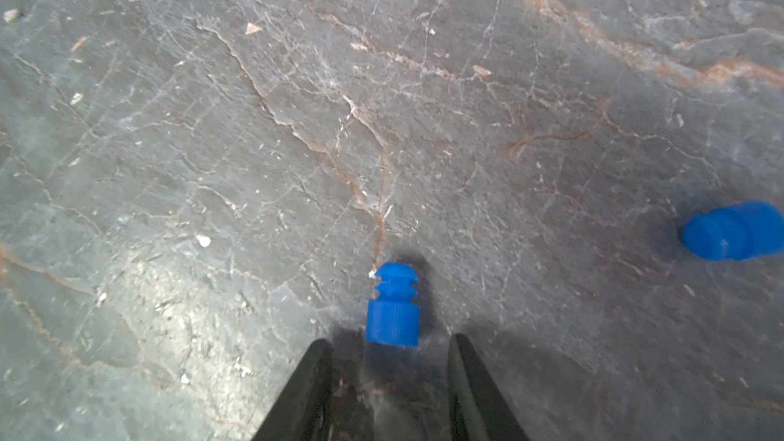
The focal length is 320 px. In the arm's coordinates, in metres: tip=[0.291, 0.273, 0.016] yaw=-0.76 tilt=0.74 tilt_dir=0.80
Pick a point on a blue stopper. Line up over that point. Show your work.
Blue stopper: pixel (743, 231)
Spot straight below the gripper: (387, 361)
Error right in the image ≈ 0.108 m
Error up in the image ≈ 0.037 m
Image right, in the arm's axes = (cos(yaw), sin(yaw)) = (cos(-0.76), sin(-0.76)) = (0.725, -0.689)
Image up, in the arm's axes = (-sin(yaw), cos(yaw)) = (0.689, 0.725)
Move = error right × image right + error up × image up = 0.108 × (0.725, -0.689) + 0.037 × (0.689, 0.725) = (0.104, -0.048) m
New position = tip + move = (0.291, 0.273) + (0.104, -0.048) = (0.395, 0.225) m
Distance to move = √(0.104² + (-0.048)²) = 0.115 m
Already lined up (within 0.02 m)? 0.115 ≥ 0.02, so no
